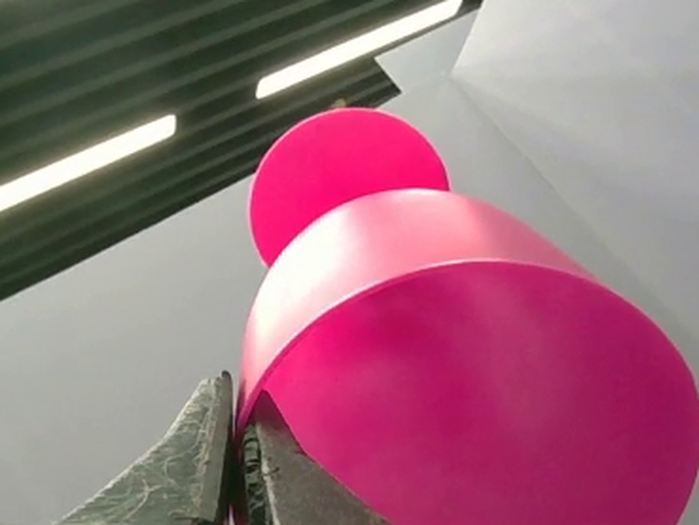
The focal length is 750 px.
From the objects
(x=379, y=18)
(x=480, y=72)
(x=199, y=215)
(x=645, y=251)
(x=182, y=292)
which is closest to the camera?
(x=182, y=292)

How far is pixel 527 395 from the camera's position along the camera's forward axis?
0.534ft

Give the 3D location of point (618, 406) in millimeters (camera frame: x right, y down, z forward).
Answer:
(51, 28, 148)

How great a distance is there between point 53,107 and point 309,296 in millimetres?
2521

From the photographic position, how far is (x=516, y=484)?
0.16 m

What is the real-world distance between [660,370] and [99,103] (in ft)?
8.65

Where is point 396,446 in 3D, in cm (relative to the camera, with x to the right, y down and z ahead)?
(1.0, 4.2, 16.9)

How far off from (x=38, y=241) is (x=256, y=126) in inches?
43.08

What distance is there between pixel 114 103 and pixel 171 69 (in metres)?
0.25

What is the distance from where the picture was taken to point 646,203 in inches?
39.66

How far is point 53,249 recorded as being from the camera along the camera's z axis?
3006mm

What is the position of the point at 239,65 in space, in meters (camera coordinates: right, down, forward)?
(-0.442, -0.780, 2.976)

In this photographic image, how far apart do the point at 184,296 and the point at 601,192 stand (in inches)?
22.81

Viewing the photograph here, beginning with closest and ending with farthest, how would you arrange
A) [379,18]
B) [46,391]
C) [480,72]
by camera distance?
[46,391], [480,72], [379,18]

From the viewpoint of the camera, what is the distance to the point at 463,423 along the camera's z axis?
0.552 ft

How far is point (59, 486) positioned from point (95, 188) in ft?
7.66

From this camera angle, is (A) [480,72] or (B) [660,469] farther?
(A) [480,72]

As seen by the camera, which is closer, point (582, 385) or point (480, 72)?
point (582, 385)

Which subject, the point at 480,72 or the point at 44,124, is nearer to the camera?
the point at 480,72

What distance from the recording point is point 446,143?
1.14m

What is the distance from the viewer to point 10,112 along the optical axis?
224.8cm

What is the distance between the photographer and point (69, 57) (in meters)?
2.25

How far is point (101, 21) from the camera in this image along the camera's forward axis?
2.30 meters
